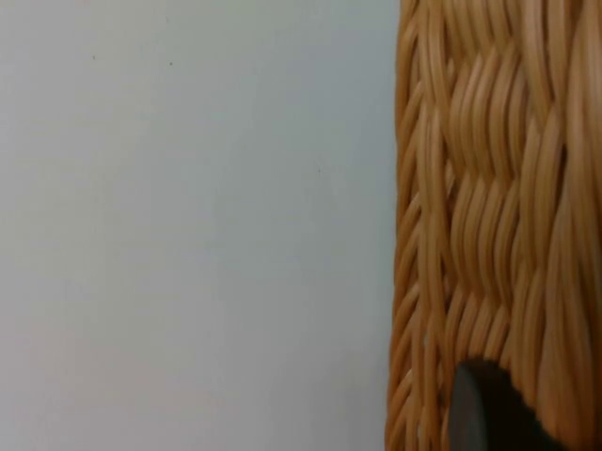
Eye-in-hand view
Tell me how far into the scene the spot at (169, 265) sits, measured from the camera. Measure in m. around 0.231 m
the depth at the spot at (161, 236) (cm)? around 22.9 cm
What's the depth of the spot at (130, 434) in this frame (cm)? around 22.5 cm
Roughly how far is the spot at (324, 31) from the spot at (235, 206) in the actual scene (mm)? around 87 mm
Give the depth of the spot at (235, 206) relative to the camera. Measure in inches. around 9.6 in
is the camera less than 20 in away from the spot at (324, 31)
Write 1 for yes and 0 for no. 1
